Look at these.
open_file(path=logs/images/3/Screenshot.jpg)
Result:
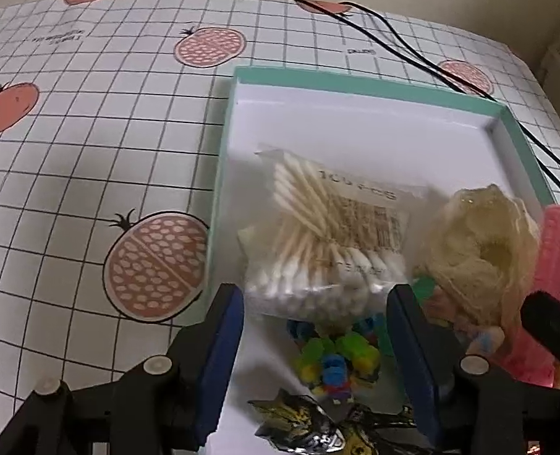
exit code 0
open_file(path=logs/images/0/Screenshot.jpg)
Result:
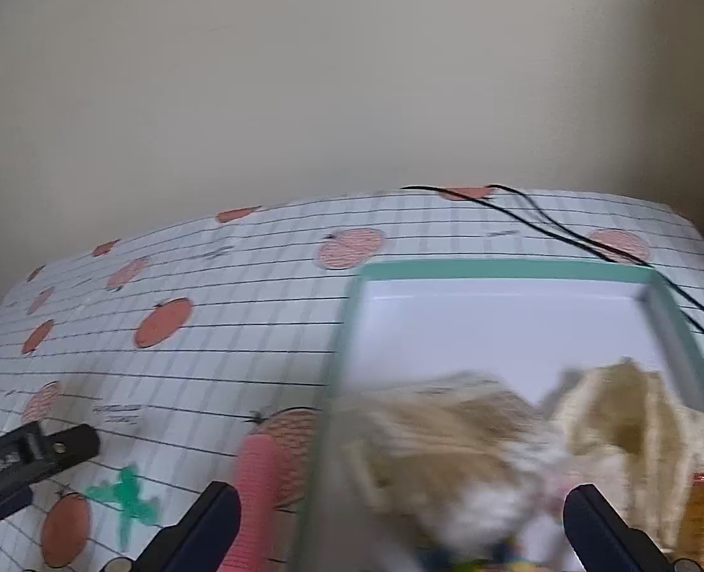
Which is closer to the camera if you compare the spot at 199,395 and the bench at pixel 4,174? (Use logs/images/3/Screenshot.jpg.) The spot at 199,395.
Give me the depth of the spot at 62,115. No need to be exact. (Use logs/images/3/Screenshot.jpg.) About 258 mm.
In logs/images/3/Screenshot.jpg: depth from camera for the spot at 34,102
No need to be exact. About 263 mm.
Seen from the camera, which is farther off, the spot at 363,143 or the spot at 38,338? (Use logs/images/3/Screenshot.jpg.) The spot at 363,143.
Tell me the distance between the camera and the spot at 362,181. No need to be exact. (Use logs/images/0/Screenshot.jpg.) About 499 mm.
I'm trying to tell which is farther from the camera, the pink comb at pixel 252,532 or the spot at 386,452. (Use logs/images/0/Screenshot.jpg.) The pink comb at pixel 252,532.
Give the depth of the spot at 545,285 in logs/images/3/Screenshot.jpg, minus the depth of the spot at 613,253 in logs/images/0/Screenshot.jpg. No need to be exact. -157 mm.
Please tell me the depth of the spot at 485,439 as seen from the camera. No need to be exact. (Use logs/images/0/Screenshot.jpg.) About 129 mm.
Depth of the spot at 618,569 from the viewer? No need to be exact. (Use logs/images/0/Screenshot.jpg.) About 52 mm.
